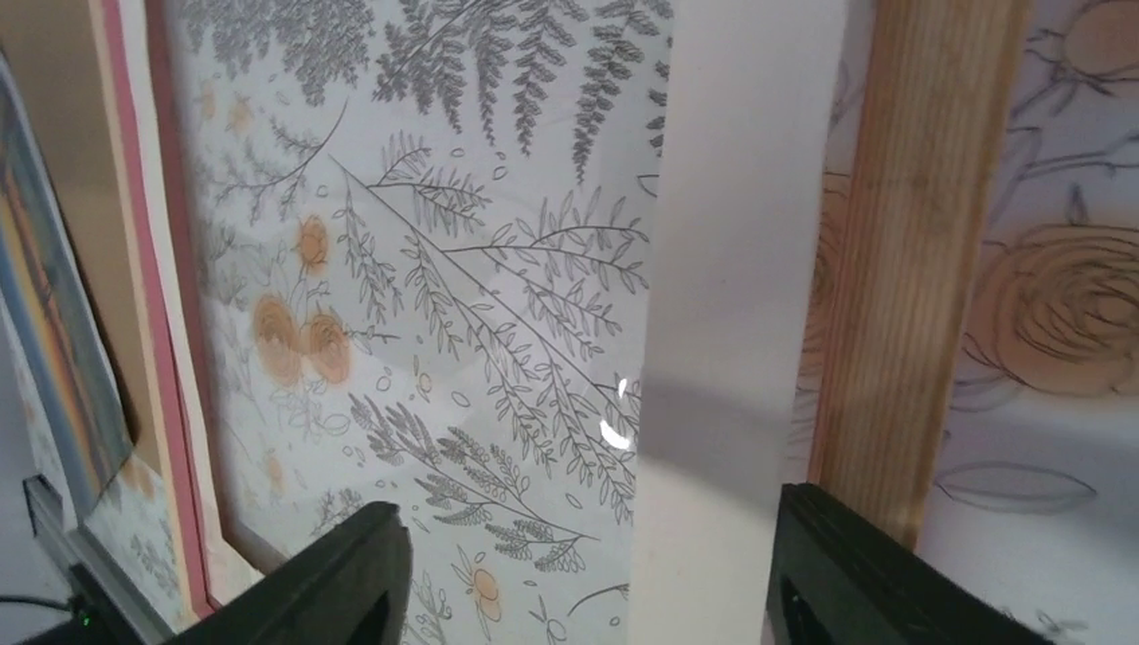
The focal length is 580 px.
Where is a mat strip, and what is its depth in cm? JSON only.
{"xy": [732, 269], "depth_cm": 9.9}
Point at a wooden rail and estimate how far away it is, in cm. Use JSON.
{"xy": [914, 269], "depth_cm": 9.2}
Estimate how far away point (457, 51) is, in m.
0.15
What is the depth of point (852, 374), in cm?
10.2
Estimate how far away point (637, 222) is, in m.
0.13
